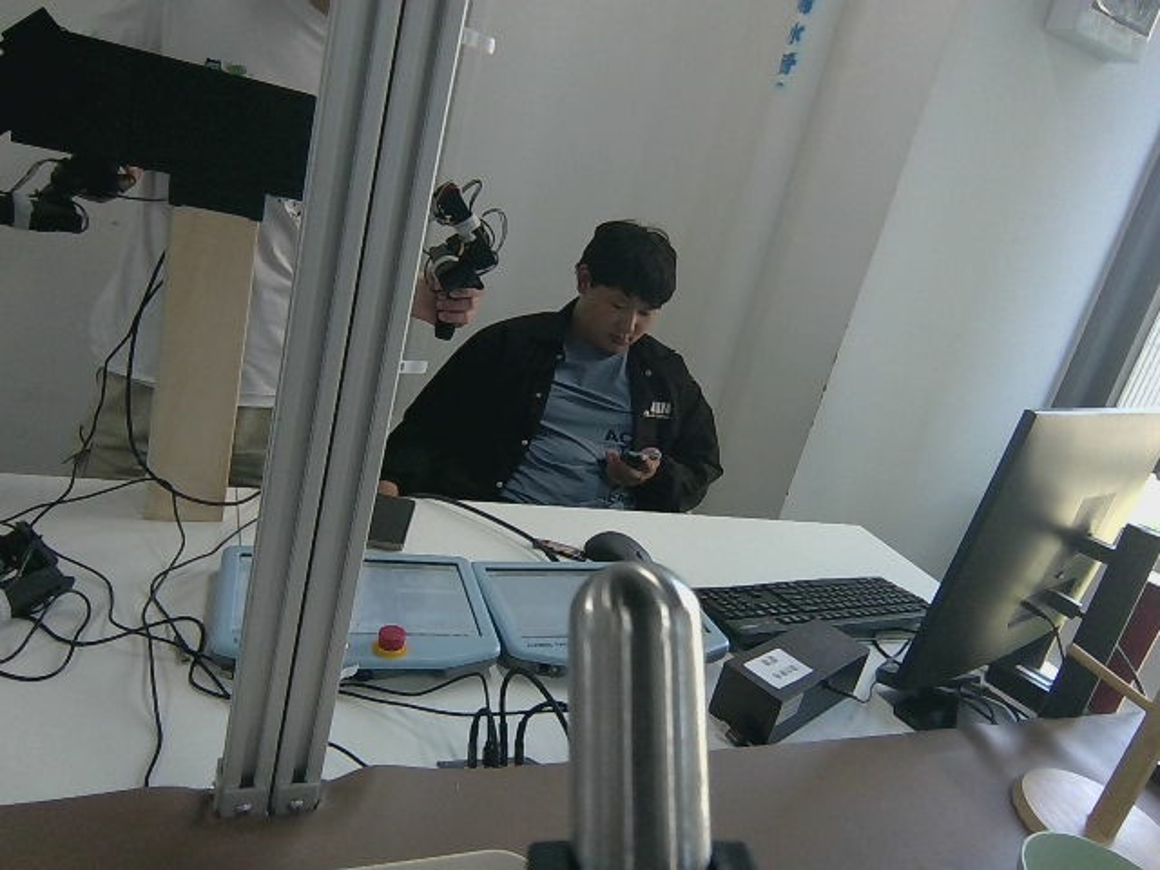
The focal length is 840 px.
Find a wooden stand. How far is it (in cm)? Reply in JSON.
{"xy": [211, 243], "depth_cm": 97.0}
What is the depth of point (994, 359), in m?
2.477
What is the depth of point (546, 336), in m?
1.797
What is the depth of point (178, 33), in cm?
119.7
